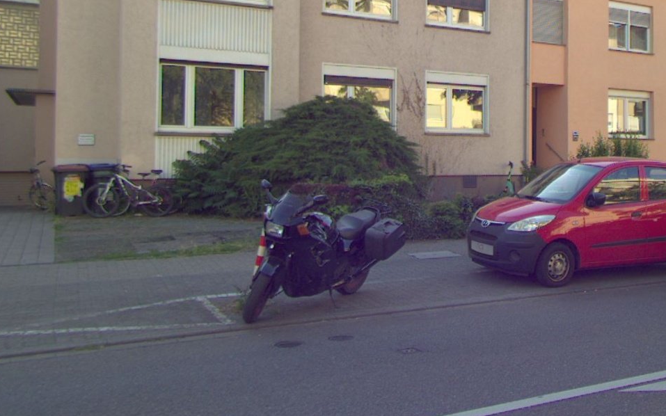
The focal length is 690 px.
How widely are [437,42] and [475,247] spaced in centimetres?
1271

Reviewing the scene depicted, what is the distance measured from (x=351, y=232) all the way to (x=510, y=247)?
1.98m

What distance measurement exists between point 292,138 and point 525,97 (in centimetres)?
914

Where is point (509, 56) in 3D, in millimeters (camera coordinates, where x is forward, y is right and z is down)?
(21059, 5604, -4626)

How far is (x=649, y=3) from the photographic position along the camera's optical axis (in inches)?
901

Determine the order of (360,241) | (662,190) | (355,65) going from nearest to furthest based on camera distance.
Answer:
1. (360,241)
2. (662,190)
3. (355,65)

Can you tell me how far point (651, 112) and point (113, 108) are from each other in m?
17.7

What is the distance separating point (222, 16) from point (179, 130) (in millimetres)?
2836

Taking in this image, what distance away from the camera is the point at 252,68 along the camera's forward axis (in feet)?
65.8

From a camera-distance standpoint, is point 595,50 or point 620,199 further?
point 595,50

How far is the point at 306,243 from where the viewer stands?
711 cm

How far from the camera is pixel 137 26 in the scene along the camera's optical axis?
16.3 m

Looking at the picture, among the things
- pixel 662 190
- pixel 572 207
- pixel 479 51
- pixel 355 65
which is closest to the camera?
pixel 572 207

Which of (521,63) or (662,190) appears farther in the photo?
(521,63)

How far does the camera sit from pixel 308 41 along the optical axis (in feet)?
61.4

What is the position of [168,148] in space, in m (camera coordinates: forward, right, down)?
(16.80, -3.73, -1.37)

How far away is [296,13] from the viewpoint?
729 inches

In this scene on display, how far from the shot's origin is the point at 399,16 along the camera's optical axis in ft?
64.3

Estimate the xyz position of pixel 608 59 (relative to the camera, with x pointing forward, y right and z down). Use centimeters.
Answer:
(2237, 954, -492)

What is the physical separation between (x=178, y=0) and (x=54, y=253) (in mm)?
8092

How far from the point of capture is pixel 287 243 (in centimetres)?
719

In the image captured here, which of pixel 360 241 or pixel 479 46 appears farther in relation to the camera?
pixel 479 46

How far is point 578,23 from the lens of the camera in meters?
21.8
